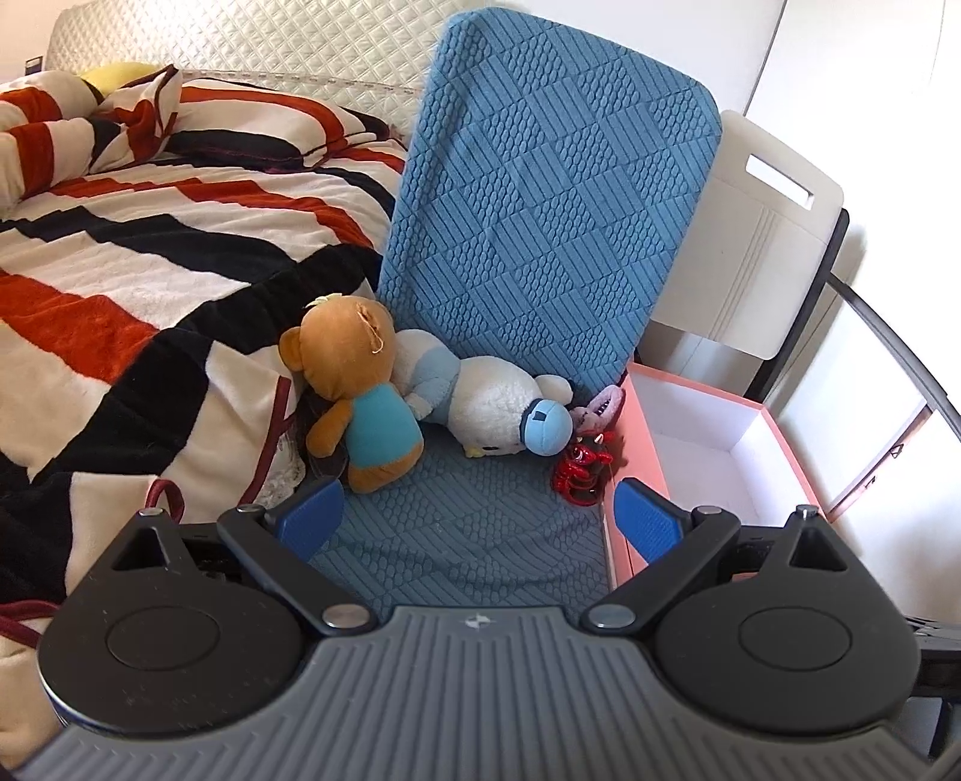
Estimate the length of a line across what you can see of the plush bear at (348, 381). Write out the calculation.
Actual size ≈ 21.5 cm
Edges: (324, 297), (379, 487)
Apparent size = √((379 − 324)² + (487 − 297)²) = 198 px
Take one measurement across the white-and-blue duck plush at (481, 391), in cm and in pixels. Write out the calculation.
Actual size ≈ 11.9 cm
Edges: (463, 447), (493, 356)
Apparent size = √((493 − 463)² + (447 − 356)²) = 96 px
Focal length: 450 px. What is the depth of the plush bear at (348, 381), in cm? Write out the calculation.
Distance = focal length × actual size / apparent size = 450 × 21.5 / 198 = 48.9 cm
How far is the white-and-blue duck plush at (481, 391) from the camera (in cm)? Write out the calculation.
Distance = focal length × actual size / apparent size = 450 × 11.9 / 96 = 55.8 cm
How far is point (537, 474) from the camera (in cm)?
58.7
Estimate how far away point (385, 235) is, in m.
0.70
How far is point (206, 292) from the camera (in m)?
0.41
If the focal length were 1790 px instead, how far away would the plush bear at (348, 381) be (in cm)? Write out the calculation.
Distance = focal length × actual size / apparent size = 1790 × 21.5 / 198 = 194.4 cm
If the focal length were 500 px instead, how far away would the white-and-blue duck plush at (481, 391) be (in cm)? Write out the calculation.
Distance = focal length × actual size / apparent size = 500 × 11.9 / 96 = 62.0 cm
